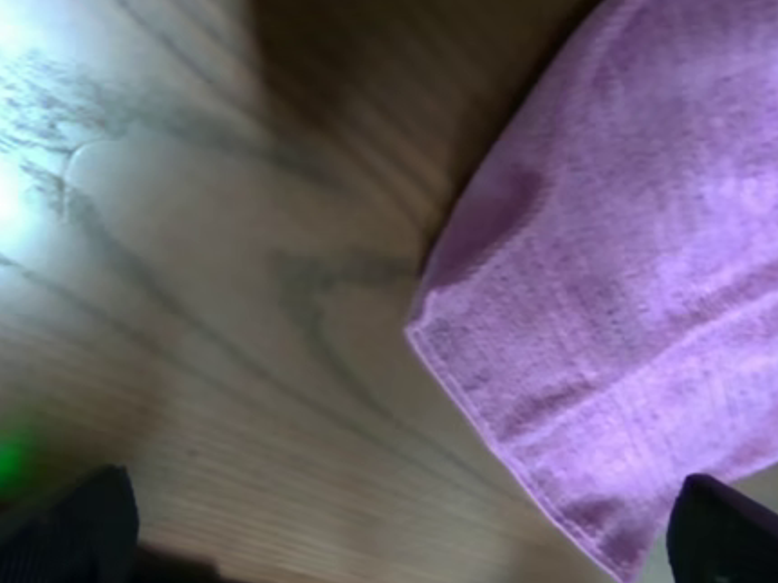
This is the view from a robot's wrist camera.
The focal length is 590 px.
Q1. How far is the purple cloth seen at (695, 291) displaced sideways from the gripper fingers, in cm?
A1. 12.4 centimeters right

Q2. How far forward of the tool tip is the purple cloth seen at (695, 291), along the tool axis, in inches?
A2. 5.8 inches

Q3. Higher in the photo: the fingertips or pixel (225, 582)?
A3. the fingertips

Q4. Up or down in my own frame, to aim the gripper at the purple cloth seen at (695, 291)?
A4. down

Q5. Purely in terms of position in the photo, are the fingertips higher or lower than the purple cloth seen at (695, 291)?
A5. lower

